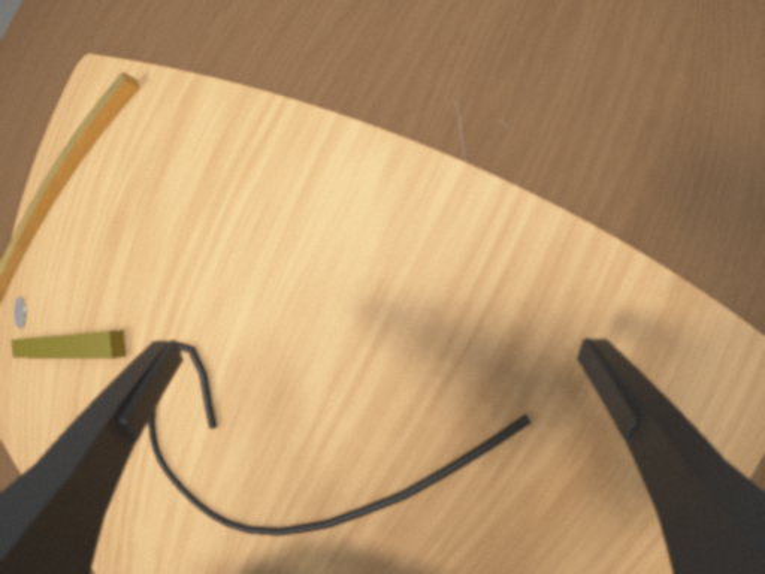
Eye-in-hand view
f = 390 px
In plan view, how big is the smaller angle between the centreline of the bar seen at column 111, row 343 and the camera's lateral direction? 6°.
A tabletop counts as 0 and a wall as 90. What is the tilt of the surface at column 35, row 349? 0°.
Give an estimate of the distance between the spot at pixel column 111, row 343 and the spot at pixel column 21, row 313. 5.3 inches.
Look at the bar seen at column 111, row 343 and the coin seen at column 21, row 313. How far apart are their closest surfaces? 0.3 inches.
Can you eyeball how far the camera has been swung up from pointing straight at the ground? 14°.
